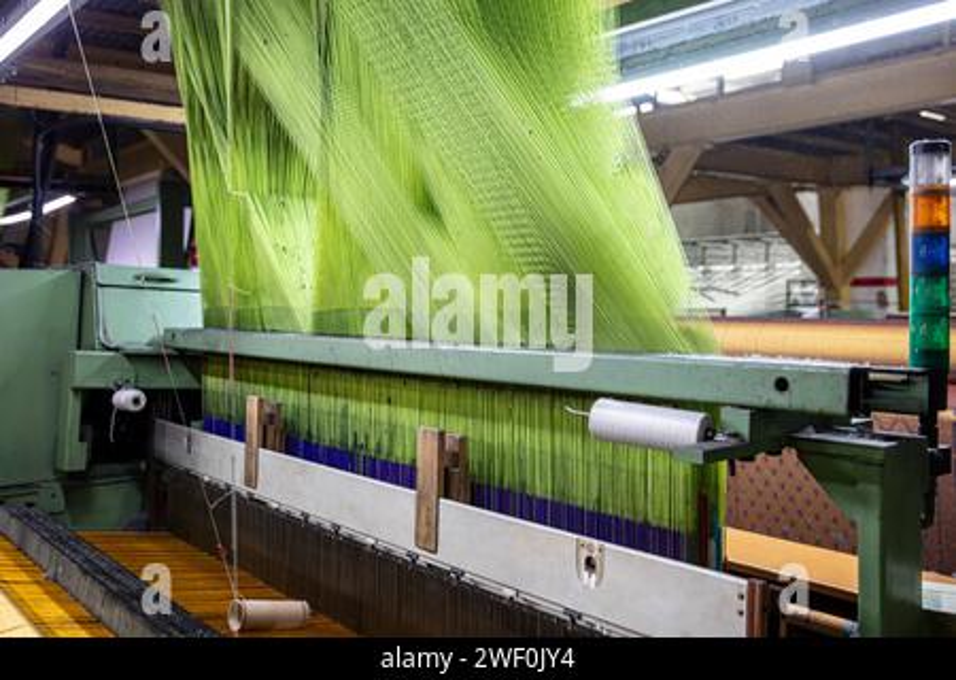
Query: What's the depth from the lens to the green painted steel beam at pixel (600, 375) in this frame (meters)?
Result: approximately 3.06 metres
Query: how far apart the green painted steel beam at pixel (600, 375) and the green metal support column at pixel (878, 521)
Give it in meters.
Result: approximately 0.67 metres
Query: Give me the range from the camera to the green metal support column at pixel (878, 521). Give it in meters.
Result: approximately 2.70 metres
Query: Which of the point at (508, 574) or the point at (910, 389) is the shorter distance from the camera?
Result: the point at (910, 389)
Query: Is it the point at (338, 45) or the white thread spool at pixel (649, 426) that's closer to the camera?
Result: the white thread spool at pixel (649, 426)
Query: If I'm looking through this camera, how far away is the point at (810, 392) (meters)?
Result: approximately 2.71 metres
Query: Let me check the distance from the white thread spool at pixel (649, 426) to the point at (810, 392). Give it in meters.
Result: approximately 0.33 metres
